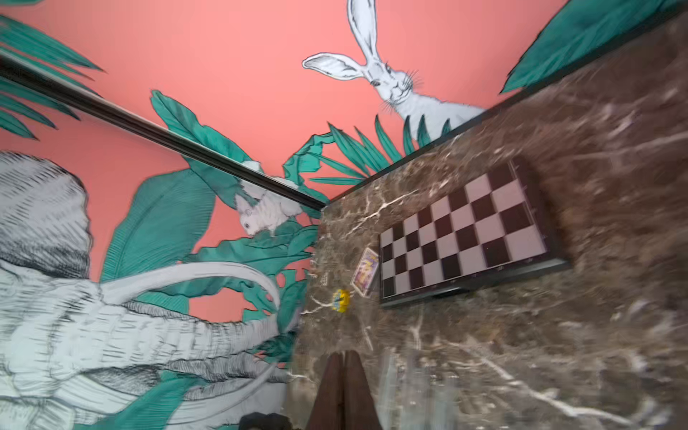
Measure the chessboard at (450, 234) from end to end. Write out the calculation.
Physical size ~ 26.7 cm
Endpoints: (380, 252), (545, 211)
Apparent size = sqrt((545 - 380)**2 + (252 - 211)**2) = 170 px
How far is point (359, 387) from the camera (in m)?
0.070
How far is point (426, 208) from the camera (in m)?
0.426
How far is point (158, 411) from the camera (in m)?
0.585
